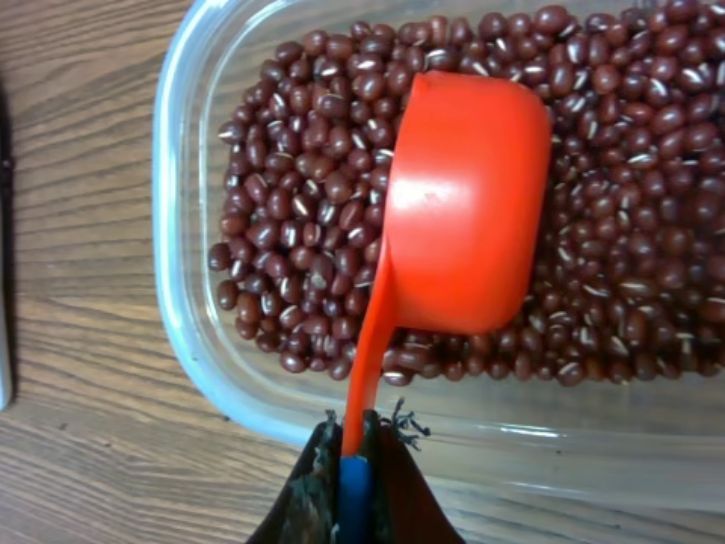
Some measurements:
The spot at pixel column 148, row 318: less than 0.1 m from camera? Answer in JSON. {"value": false}
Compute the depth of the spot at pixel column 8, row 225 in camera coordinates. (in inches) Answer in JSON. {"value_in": 10.6}
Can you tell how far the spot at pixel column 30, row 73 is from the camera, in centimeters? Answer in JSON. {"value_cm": 25.9}
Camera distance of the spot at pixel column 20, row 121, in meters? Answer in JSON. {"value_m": 0.263}
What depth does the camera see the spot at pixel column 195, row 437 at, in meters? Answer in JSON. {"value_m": 0.218}
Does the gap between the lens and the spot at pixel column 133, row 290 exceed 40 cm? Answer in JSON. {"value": false}
